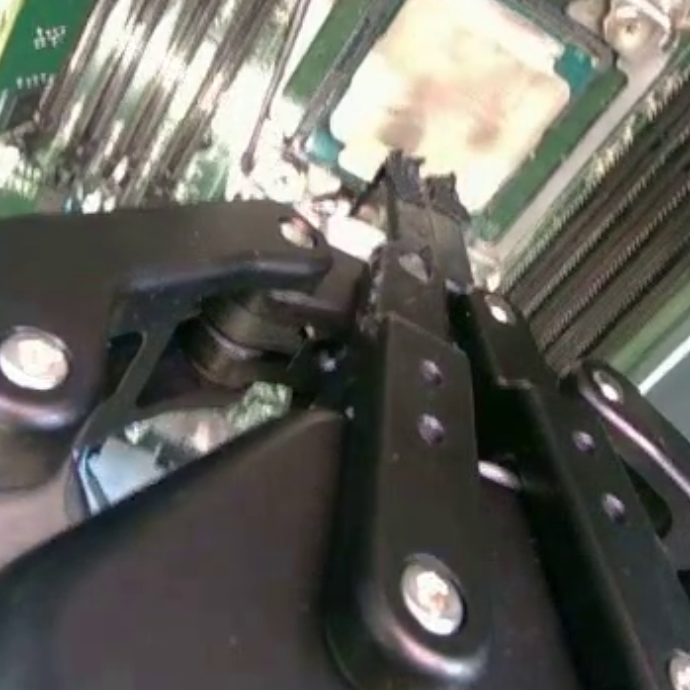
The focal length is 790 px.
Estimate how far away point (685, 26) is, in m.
0.164
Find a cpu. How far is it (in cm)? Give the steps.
Location: (459, 87)
Edge pixels: (372, 48), (525, 158)
Size in the image = sqrt((525 - 372)^2 + (158 - 48)^2) = 188 px
Real size: about 4.3 cm
Depth = focal length * real size / size in the image = 790 * 4.3 / 188 = 18.1 cm
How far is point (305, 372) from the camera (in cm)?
11.4
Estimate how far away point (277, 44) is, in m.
0.173
